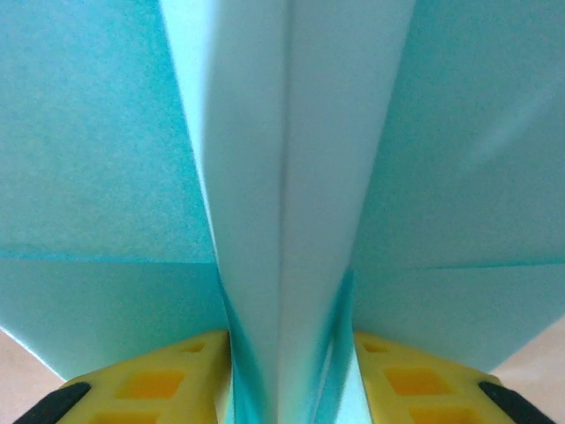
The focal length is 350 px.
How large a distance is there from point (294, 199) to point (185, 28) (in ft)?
0.13

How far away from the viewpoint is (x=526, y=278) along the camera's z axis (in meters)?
0.09

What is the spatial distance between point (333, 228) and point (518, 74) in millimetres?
54

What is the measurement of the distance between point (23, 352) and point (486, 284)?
13.0 cm

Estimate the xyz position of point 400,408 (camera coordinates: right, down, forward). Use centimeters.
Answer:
(1.9, 3.2, 5.7)

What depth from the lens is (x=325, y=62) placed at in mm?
67

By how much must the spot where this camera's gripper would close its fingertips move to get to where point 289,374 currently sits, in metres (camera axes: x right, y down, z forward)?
(0.001, 0.005, -0.006)

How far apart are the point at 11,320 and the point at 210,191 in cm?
6.7

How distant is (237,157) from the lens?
0.07 meters

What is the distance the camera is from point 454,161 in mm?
83

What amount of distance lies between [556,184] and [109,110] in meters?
0.11

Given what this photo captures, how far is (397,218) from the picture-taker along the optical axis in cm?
8.6

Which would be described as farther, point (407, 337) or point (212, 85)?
point (407, 337)

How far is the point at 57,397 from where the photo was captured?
60 millimetres

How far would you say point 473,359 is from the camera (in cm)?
9.3

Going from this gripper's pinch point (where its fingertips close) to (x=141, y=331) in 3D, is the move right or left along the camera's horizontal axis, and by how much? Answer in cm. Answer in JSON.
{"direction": "left", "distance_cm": 3.8}

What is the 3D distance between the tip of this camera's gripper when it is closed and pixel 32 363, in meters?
0.07

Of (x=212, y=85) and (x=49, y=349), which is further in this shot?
(x=49, y=349)

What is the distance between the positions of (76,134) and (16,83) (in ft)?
0.05

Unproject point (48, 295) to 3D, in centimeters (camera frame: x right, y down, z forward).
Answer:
(-6.3, 2.1, 9.2)

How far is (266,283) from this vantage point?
0.261 ft

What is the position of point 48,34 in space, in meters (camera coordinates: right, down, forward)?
(-0.050, -0.038, 0.073)

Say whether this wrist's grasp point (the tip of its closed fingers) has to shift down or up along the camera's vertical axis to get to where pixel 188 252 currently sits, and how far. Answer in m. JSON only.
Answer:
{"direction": "up", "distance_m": 0.026}

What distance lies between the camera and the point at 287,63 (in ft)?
0.21
